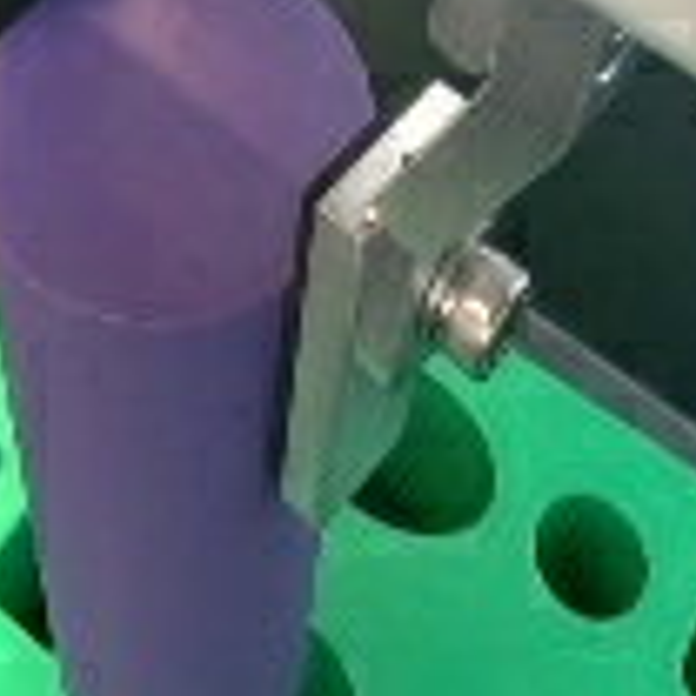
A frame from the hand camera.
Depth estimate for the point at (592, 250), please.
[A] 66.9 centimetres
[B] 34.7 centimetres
B
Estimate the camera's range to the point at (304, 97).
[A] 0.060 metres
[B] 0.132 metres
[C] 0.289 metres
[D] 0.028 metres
B
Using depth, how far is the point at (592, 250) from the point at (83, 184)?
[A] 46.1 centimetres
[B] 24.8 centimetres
B
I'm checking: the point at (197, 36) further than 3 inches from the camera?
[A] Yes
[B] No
A
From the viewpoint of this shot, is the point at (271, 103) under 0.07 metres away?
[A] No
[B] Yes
A
